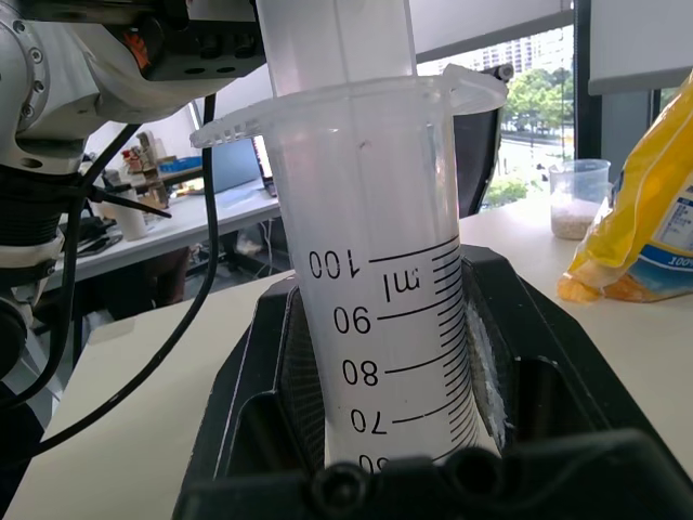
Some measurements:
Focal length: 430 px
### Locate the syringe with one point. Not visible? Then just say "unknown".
380,315

